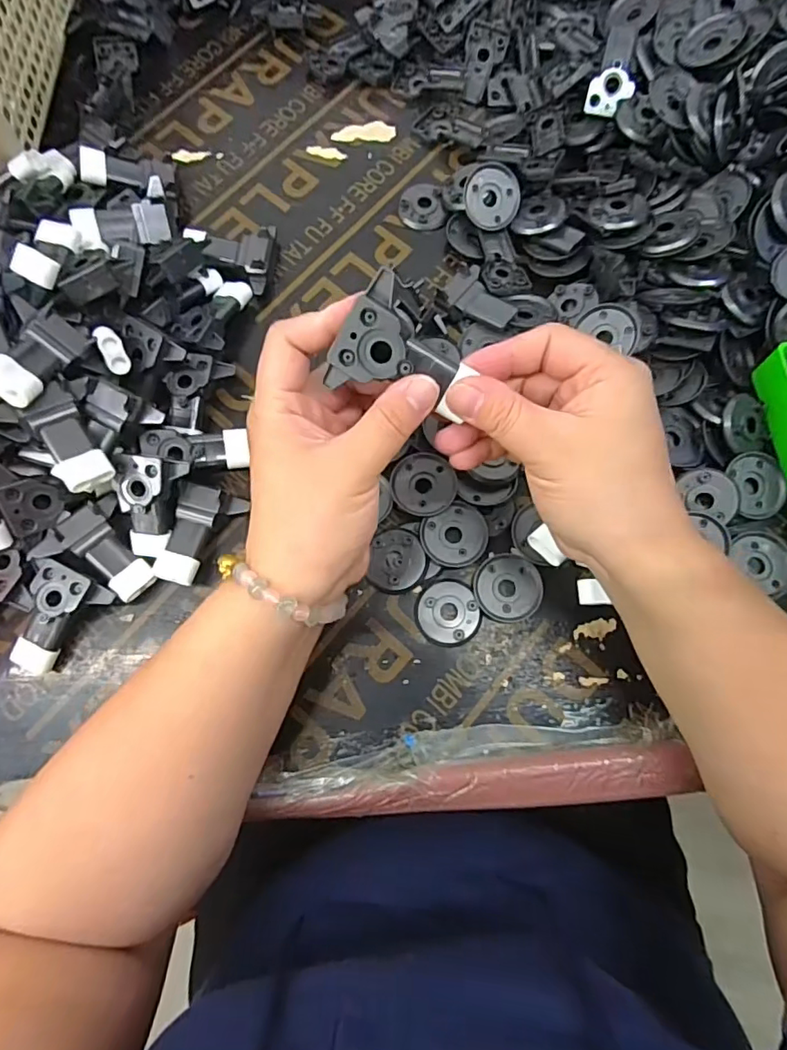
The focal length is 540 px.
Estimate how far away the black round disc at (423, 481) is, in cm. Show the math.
Opposite edges: (390, 482), (457, 482)
Physical span: about 4.5 cm
Span in the image = 457 - 390 = 67 px
Distance = focal length * physical span / span in the image = 540 * 4.5 / 67 = 36.3 cm
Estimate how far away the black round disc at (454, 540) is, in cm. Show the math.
Opposite edges: (419, 535), (488, 535)
Physical span: about 4.5 cm
Span in the image = 488 - 419 = 69 px
Distance = focal length * physical span / span in the image = 540 * 4.5 / 69 = 35.2 cm
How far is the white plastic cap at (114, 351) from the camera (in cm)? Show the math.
Opposite edges: (99, 325), (123, 376)
Physical span: about 3.5 cm
Span in the image = sqrt((123 - 99)^2 + (376 - 325)^2) = 56 px
Distance = focal length * physical span / span in the image = 540 * 3.5 / 56 = 33.8 cm
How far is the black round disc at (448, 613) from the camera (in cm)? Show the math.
Opposite edges: (414, 613), (481, 613)
Physical span: about 4.3 cm
Span in the image = 481 - 414 = 67 px
Distance = focal length * physical span / span in the image = 540 * 4.3 / 67 = 34.7 cm
